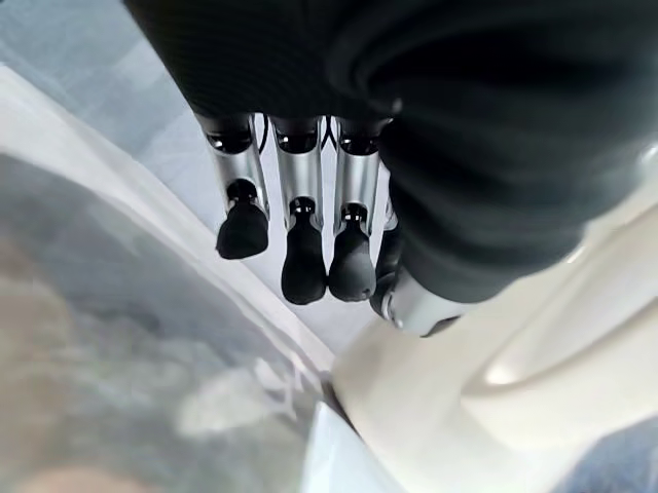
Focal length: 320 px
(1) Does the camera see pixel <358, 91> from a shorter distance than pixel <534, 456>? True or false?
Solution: true
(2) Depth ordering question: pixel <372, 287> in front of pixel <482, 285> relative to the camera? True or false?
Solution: false
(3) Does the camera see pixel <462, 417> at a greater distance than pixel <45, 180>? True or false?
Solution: true
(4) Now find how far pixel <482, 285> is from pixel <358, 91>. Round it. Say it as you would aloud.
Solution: two inches
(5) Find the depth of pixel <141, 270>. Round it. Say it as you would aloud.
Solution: four inches
